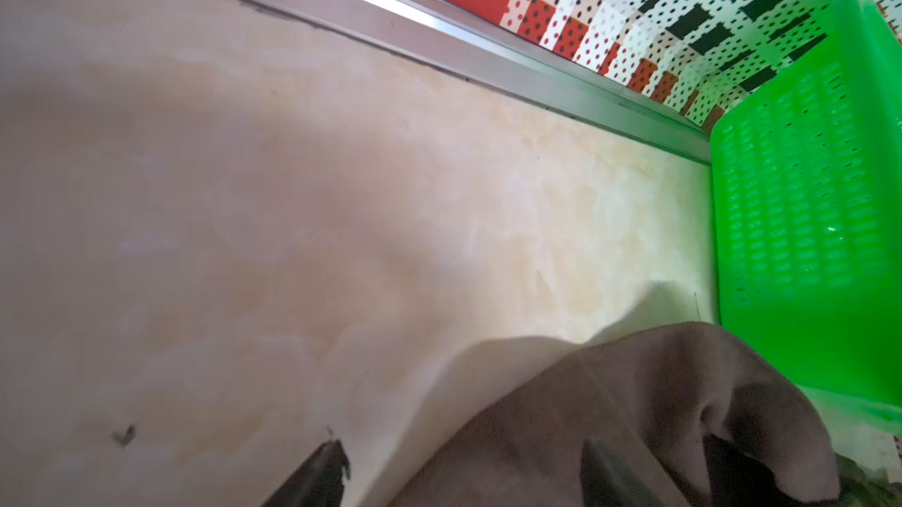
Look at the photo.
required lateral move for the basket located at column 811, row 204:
Right.
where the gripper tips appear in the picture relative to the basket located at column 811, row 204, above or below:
Below.
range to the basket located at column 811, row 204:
19.7 cm.
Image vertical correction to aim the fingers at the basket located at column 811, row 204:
Up.
